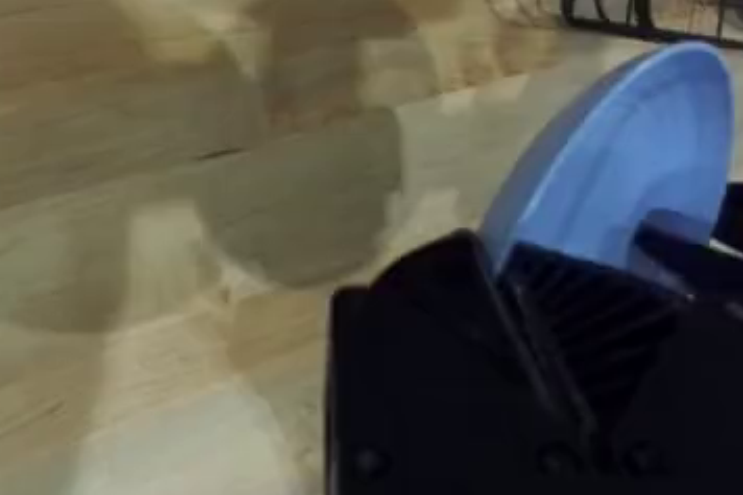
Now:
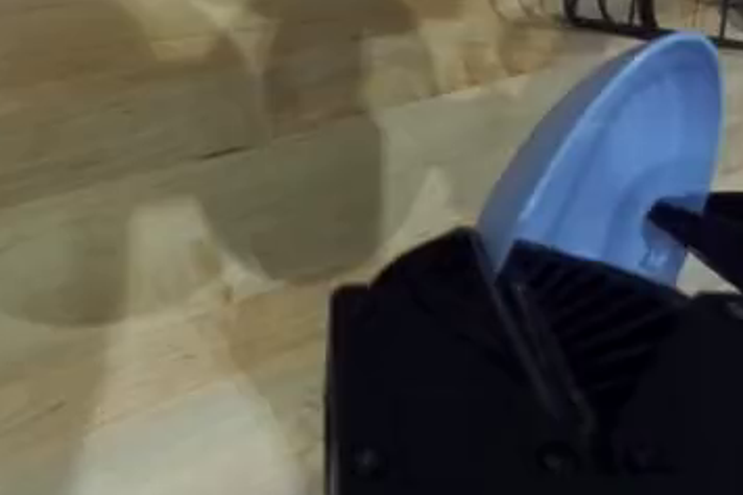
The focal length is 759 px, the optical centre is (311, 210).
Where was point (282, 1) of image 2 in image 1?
[278, 3]
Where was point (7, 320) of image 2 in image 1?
[5, 322]
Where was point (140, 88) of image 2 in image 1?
[138, 89]
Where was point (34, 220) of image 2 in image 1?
[32, 221]
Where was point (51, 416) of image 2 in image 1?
[49, 418]
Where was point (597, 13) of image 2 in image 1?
[594, 13]
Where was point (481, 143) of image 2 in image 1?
[478, 143]
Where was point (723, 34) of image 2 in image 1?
[720, 34]
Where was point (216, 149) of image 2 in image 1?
[213, 150]
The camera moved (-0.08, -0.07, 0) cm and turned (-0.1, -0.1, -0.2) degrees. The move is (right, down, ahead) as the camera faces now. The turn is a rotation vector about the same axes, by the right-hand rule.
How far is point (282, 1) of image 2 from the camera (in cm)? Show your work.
Same point in image 1: (278, 3)
Lens distortion: small
Corrected for the turn = (278, 3) rotated by (0.1, 0.1, 0.2) degrees = (280, 1)
Disparity in x = 280 - 282 = -2 px, too small to triangulate
Estimated depth ≈ 43.6 cm
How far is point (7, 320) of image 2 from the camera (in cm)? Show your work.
Same point in image 1: (5, 322)
Lens distortion: small
Corrected for the turn = (5, 322) rotated by (0.1, 0.1, 0.2) degrees = (6, 320)
Disparity in x = 6 - 7 = -1 px, too small to triangulate
Estimated depth ≈ 39.4 cm
